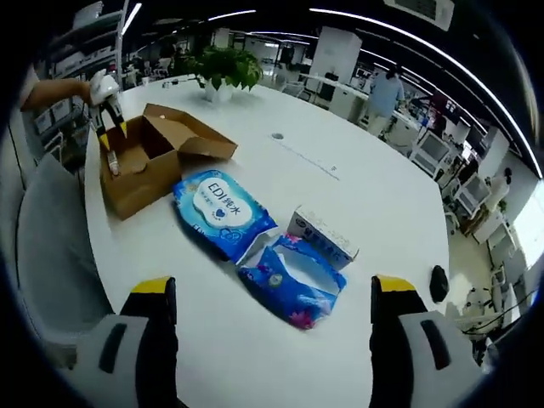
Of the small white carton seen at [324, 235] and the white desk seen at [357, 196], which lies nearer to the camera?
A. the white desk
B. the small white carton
B
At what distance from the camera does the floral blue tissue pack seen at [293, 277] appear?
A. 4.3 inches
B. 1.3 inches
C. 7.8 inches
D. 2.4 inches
C
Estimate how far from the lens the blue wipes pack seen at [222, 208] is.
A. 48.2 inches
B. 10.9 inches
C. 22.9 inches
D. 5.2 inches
B
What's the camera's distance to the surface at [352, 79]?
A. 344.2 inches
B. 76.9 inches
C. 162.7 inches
C
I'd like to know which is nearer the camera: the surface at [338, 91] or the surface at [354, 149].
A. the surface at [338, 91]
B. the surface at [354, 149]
B
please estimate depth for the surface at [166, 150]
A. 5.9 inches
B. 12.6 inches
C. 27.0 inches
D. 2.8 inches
B
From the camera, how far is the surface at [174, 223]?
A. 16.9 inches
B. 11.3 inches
B
